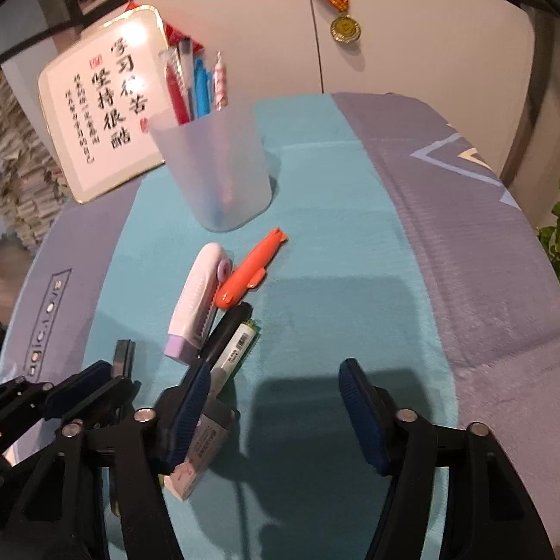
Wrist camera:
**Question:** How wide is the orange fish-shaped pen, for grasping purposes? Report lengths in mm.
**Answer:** 18 millimeters

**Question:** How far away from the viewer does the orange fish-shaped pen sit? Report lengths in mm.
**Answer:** 169 millimeters

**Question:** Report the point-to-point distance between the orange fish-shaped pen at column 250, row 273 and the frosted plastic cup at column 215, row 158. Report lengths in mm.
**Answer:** 78 millimeters

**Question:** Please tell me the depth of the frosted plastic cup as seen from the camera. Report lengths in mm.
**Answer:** 148 millimeters

